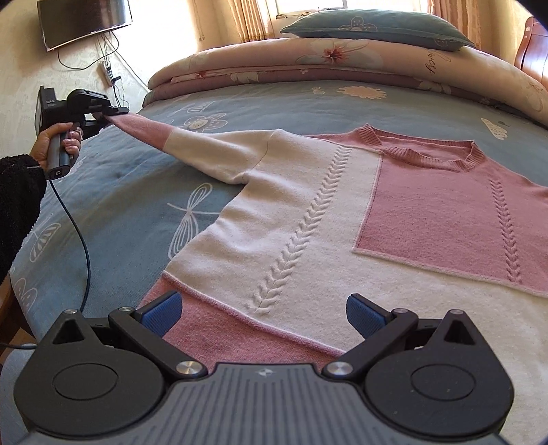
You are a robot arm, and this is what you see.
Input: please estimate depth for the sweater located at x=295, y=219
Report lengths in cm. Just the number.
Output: 27.2
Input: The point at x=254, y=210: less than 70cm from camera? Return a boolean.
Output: True
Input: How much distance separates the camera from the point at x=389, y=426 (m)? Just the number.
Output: 0.036
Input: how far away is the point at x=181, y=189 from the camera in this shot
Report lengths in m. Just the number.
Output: 0.363
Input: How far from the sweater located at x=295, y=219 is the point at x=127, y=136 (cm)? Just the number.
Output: 72.0
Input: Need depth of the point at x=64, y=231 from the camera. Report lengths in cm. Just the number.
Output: 37.3
